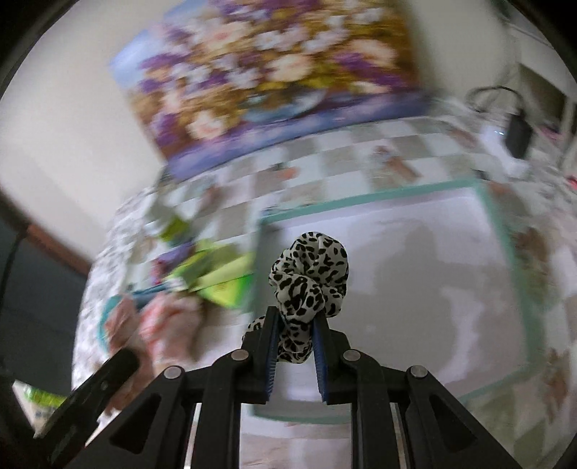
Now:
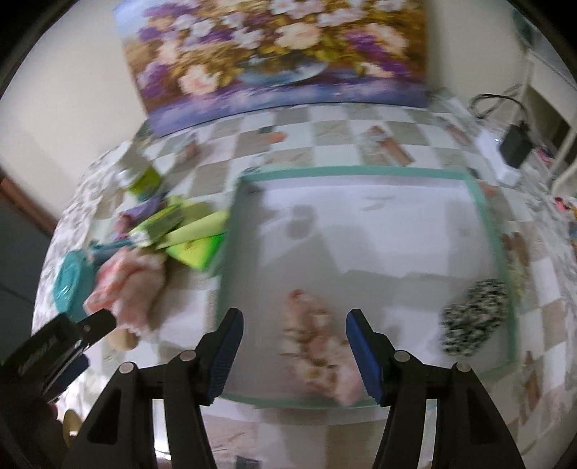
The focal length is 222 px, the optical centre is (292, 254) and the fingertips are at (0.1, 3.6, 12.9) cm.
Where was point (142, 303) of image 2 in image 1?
[183, 340]
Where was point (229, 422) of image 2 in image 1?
[266, 439]
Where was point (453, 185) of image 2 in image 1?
[461, 194]
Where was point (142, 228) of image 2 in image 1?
[178, 275]
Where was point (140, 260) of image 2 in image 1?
[178, 303]
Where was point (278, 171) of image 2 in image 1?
[294, 209]
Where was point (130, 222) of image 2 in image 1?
[164, 267]
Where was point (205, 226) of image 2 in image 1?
[234, 269]
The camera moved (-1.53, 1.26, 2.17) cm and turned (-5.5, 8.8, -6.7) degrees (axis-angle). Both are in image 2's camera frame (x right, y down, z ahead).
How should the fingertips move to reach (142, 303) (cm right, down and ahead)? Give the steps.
Match in image 1: (183, 340)
Lens distortion: too large to triangulate
Depth by eye ≈ 20.4 cm
Right of the camera ≈ -16.8 cm
Down from the camera ≈ 5.5 cm
Offset = (right, down, depth) - fingertips = (-16.8, 5.5, 20.4) - (0.1, 3.6, 12.9) = (-16.9, 1.9, 7.5) cm
Between the fingers? no
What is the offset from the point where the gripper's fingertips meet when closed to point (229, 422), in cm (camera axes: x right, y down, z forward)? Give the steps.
Match in image 1: (266, 439)
Lens distortion: too large to triangulate
Depth by eye ≈ 16.2 cm
Right of the camera ≈ -6.0 cm
Down from the camera ≈ 16.1 cm
Offset = (right, down, depth) - fingertips = (-6.0, 16.1, 16.2) - (0.1, 3.6, 12.9) = (-6.1, 12.5, 3.3) cm
Between the fingers? no
